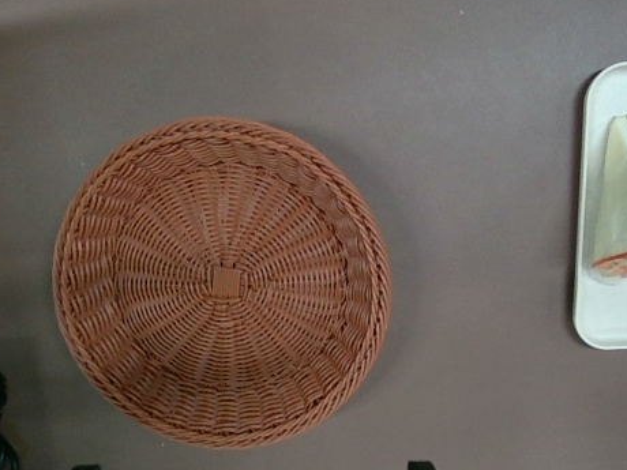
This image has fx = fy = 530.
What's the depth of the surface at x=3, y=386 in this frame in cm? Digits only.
53.0
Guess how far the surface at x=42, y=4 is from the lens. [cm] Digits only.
48.7
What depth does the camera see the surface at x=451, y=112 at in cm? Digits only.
48.5
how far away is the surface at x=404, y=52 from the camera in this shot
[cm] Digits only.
48.0
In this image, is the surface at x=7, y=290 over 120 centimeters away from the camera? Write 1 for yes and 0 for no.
0
